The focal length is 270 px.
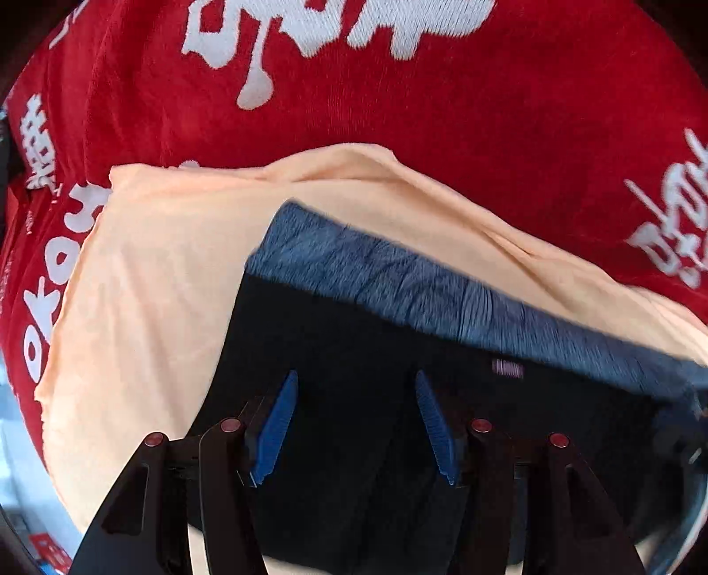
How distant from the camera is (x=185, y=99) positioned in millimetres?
127

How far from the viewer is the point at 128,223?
188mm

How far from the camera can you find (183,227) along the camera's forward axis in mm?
182

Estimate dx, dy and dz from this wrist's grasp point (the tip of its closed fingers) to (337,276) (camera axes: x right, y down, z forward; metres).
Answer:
(-0.009, -0.049, 0.019)

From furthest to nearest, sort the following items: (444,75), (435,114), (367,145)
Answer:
(367,145) → (435,114) → (444,75)

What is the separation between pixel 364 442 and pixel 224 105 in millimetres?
218

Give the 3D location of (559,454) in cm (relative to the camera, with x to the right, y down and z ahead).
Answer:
(5.9, 4.4, 5.3)

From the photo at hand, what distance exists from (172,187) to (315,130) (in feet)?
0.488

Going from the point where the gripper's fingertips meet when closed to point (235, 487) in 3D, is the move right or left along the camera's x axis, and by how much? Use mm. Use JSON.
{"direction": "left", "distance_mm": 29}

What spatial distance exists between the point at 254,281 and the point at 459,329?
0.388 feet

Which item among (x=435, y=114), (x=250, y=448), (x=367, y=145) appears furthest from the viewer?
(x=367, y=145)

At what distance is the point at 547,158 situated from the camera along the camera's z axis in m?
0.121

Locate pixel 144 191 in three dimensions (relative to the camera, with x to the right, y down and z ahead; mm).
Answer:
(-207, -108, 194)

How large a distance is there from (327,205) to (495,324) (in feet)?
0.431

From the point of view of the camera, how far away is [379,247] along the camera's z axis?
0.155m

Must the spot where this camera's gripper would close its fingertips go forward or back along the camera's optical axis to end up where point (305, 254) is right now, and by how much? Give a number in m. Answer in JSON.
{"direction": "forward", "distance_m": 0.026}

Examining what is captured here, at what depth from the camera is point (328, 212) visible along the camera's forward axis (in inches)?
7.06

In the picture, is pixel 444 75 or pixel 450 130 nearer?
pixel 444 75

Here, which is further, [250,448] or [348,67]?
[348,67]

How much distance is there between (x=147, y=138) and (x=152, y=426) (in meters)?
0.234

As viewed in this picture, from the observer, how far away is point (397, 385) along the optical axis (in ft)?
0.412

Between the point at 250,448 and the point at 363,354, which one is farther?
the point at 363,354

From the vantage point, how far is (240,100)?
131 millimetres

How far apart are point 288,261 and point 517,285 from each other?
15.4 cm

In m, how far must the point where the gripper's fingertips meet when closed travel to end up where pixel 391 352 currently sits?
0.021

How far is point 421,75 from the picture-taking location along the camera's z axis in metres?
0.104

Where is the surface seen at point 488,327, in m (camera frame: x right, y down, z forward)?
(0.071, 0.013, 0.133)
